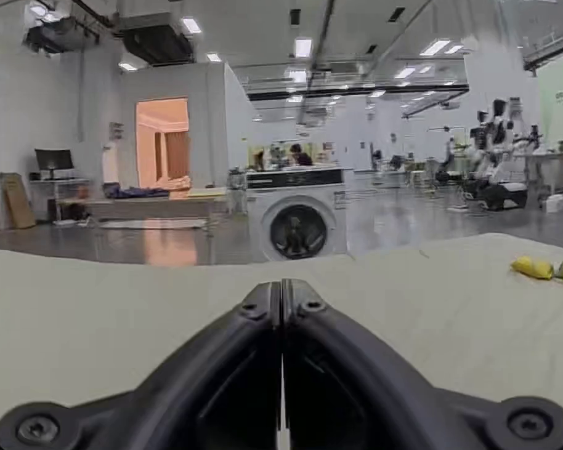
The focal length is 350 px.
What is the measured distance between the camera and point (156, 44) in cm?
551.2

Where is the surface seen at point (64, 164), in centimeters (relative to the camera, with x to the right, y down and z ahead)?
(-385.2, -87.4, 542.4)

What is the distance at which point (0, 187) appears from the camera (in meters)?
4.325

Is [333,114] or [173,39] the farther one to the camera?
[333,114]

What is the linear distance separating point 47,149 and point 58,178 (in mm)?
693

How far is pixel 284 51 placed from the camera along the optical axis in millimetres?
8547

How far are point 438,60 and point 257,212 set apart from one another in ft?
26.428

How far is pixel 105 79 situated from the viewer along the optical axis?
594.9cm

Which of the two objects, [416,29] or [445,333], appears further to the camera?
[416,29]

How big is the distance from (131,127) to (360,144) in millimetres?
5301

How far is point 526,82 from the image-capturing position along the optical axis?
5.797 m

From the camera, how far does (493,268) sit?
0.820m

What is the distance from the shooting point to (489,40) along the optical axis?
5.756 metres

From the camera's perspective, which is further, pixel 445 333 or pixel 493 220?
pixel 493 220

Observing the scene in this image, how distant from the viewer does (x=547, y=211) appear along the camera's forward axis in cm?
359.8

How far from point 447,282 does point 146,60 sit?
6960 millimetres

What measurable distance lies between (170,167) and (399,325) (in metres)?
7.229

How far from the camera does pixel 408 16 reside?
798.5 centimetres

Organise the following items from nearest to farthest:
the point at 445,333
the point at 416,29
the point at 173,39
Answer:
the point at 445,333
the point at 173,39
the point at 416,29

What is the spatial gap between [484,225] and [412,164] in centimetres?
430.7

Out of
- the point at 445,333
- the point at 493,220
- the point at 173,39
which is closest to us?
the point at 445,333

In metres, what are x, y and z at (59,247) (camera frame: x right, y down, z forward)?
(-2.646, 0.418, 3.732)

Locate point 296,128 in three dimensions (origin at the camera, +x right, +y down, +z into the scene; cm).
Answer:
(36.1, -227.6, 811.1)
